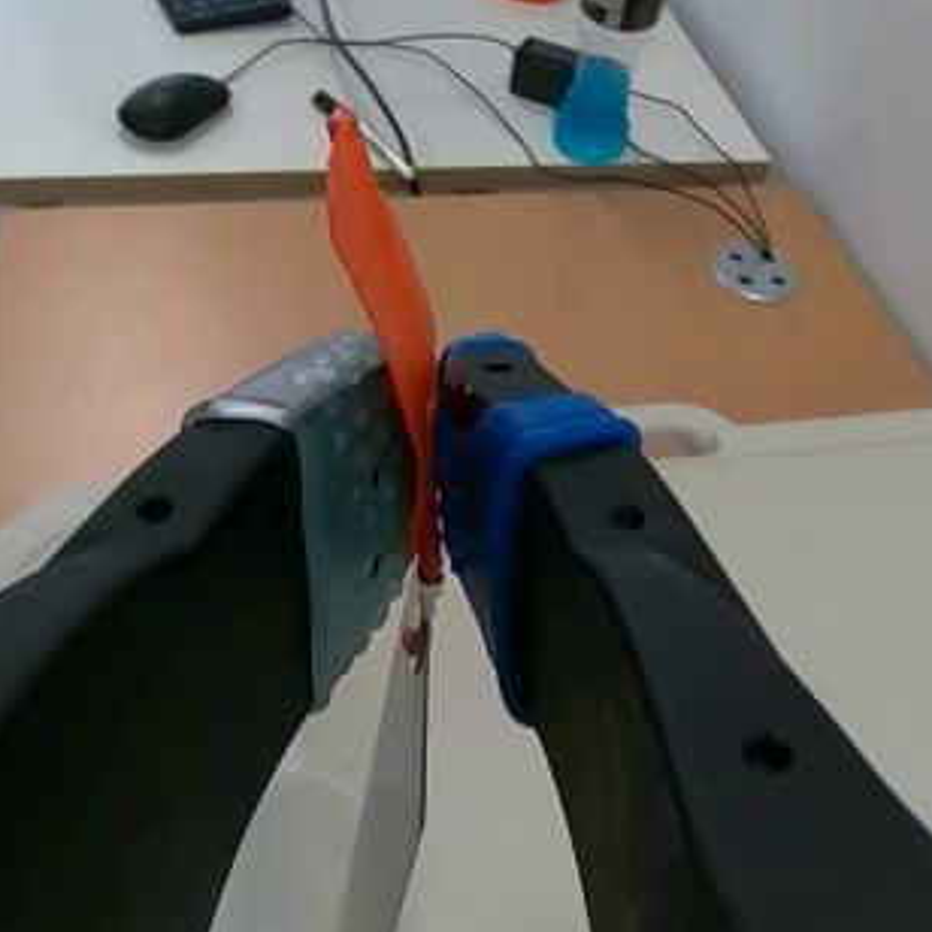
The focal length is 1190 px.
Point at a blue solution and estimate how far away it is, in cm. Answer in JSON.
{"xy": [594, 116], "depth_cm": 103.7}
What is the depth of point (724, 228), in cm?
102.6
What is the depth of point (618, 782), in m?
0.076
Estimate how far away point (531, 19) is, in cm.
120.7
